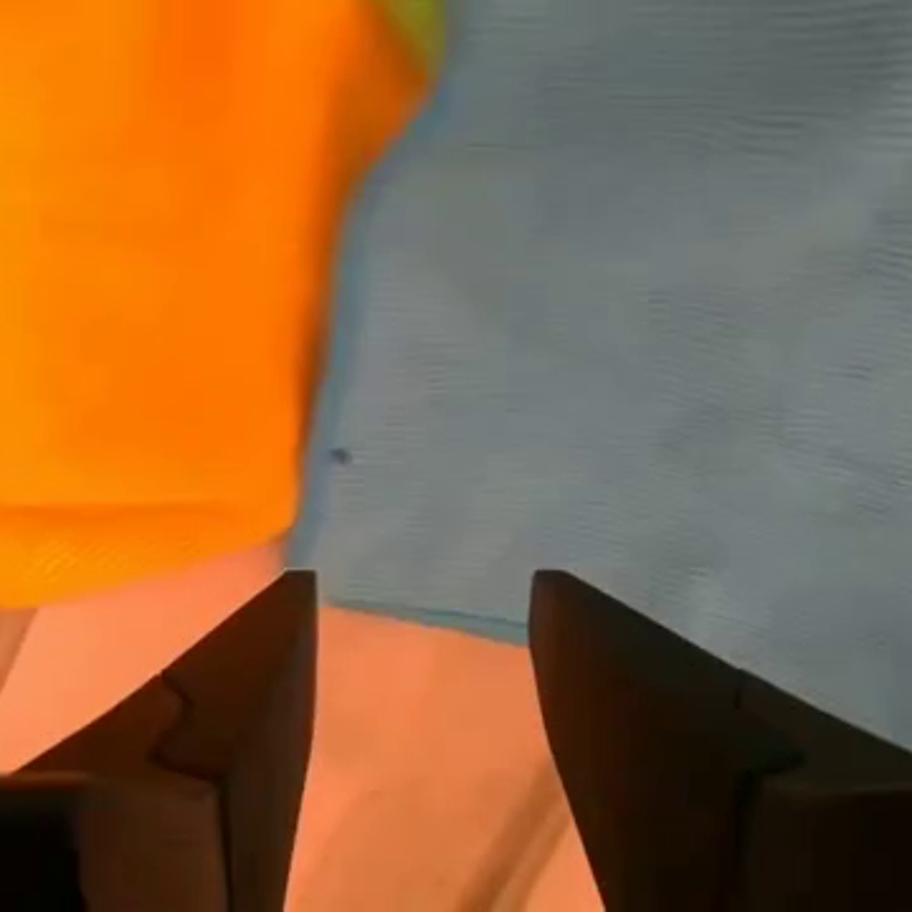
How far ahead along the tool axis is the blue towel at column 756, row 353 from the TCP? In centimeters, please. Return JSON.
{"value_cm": 6.9}
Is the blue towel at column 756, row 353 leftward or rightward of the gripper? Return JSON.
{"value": "right"}
